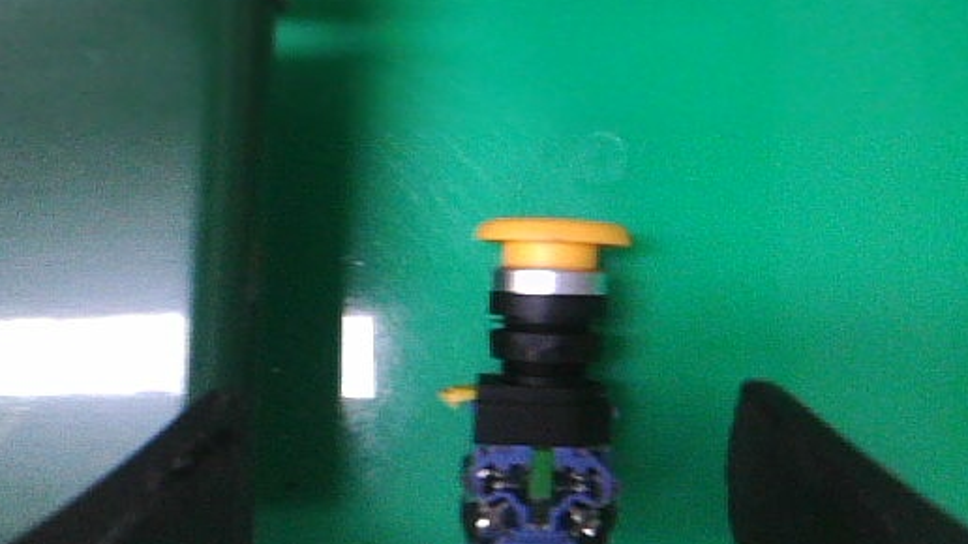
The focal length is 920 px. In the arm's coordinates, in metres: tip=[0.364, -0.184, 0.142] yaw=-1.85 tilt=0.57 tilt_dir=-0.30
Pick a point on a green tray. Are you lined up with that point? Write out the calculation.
Green tray: pixel (760, 21)
Where the gripper would land: (504, 431)
Offset right in the image ≈ 0.077 m
Offset up in the image ≈ 0.115 m
Image right, in the arm's axes = (cos(yaw), sin(yaw)) = (cos(-1.85), sin(-1.85)) = (-0.276, -0.961)
Image up, in the arm's axes = (-sin(yaw), cos(yaw)) = (0.961, -0.276)
Move = offset right × image right + offset up × image up = 0.077 × (-0.276, -0.961) + 0.115 × (0.961, -0.276) = (0.089, -0.106) m
New position = tip + move = (0.364, -0.184) + (0.089, -0.106) = (0.453, -0.290) m
Distance to move = √(0.089² + (-0.106)²) = 0.138 m
Lined up (within 0.02 m)? 0.138 ≥ 0.02, so no
